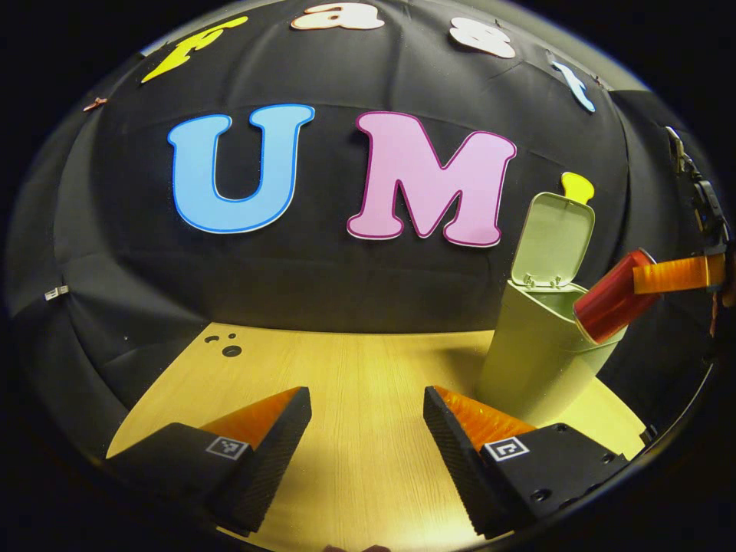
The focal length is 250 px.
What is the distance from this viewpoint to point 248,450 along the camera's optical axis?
62 millimetres

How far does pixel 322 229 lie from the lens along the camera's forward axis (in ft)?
1.572

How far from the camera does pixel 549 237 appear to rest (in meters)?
0.354

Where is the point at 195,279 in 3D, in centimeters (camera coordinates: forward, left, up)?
(49.8, 42.7, -0.7)

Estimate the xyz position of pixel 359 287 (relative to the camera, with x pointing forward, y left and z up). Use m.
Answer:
(0.553, 0.020, -0.029)

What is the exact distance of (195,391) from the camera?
14.01 inches

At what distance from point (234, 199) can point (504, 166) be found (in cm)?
58.3

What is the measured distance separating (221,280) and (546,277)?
2.330 ft

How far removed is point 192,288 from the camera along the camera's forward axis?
512 millimetres

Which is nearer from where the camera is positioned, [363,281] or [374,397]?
[374,397]

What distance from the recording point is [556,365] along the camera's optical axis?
0.818ft

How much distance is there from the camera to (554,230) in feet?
1.139

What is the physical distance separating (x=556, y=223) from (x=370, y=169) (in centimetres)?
36.9

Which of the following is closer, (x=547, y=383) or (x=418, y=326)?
(x=547, y=383)

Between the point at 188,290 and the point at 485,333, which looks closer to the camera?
the point at 188,290

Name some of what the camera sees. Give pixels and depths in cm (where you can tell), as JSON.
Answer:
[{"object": "can", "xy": [612, 305]}, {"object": "desk", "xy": [363, 383], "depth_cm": 45.9}, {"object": "garbage bin", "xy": [537, 360], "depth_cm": 27.7}]

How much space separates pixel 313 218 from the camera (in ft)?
1.527

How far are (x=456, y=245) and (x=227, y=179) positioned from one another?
1.687 ft
